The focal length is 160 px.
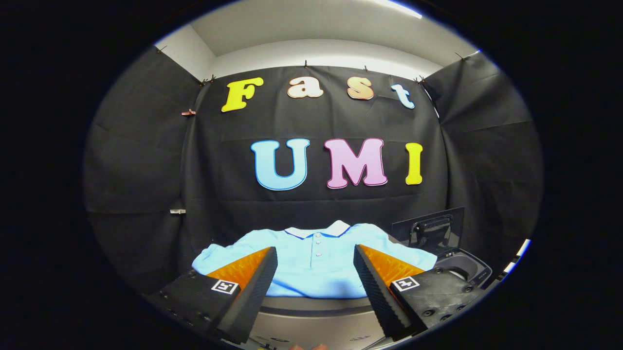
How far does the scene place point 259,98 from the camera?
785mm

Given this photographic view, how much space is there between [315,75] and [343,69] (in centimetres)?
23.3

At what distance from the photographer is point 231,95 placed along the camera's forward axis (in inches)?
29.84

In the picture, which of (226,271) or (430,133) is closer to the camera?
(226,271)

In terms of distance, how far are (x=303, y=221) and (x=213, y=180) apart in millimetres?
565

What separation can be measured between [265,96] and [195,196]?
0.786 m

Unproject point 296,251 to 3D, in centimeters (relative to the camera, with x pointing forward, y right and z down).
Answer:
(25.4, -3.6, 15.5)

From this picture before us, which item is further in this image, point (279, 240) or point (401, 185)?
point (401, 185)

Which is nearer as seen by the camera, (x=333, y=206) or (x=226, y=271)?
(x=226, y=271)

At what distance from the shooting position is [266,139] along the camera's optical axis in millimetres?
786

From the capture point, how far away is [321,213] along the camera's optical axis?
0.826 meters

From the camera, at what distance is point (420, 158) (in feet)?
2.835

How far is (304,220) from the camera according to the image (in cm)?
80.9

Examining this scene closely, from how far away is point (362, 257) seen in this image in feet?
0.372

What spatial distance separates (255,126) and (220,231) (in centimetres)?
71.4

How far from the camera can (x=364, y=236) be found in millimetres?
288

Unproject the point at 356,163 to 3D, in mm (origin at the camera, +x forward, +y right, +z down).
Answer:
(845, 224, -92)

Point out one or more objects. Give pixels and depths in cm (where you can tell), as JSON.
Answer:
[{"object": "grey ledge", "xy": [316, 311]}, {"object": "small clip", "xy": [178, 211]}, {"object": "light blue polo shirt", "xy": [314, 259], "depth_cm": 22.3}, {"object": "washing machine", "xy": [463, 270]}]
